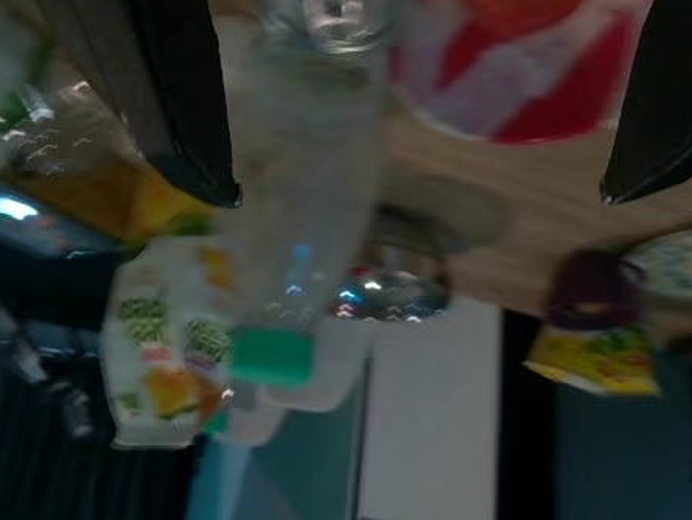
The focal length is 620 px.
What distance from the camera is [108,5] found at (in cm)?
6.5

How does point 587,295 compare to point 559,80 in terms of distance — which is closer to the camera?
point 559,80

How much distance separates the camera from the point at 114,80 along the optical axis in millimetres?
73

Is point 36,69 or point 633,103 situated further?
point 36,69

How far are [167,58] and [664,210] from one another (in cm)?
47.0

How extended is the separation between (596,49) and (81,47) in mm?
291

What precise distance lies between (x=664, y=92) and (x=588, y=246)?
474mm

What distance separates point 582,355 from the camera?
0.55 m

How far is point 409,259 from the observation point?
51.0 cm

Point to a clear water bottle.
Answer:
(308, 195)

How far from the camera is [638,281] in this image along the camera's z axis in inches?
22.00

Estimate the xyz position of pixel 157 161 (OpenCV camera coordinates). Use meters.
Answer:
(-0.026, -0.014, 0.087)

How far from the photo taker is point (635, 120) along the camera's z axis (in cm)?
9.9

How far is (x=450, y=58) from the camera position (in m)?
0.31

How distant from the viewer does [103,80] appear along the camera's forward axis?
0.07 m

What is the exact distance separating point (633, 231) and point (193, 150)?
48.3cm

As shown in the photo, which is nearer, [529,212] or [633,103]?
[633,103]

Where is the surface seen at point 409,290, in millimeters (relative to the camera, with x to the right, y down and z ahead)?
(54, 26, 522)
